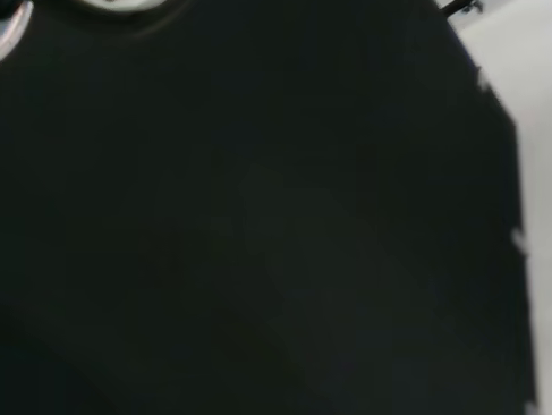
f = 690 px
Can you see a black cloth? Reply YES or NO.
YES

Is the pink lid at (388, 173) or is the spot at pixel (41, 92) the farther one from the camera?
can't see any pink lid

